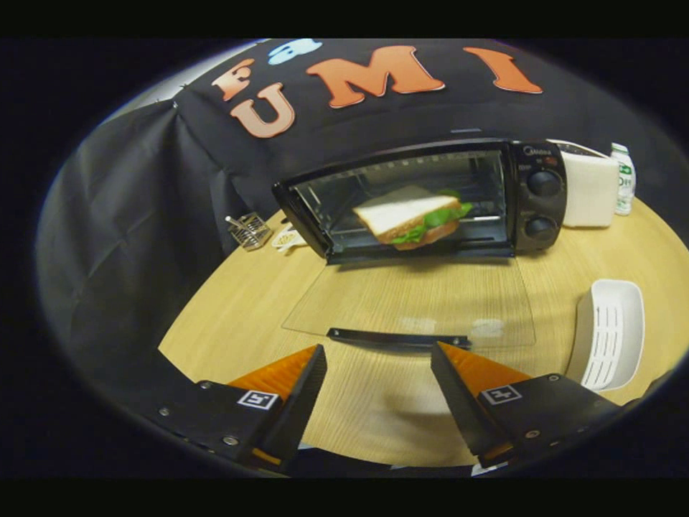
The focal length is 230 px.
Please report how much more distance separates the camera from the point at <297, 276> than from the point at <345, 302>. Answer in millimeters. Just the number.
117
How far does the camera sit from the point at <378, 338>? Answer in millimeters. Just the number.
260
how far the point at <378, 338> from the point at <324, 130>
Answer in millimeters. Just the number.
768
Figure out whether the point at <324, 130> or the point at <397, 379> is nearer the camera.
point at <397, 379>
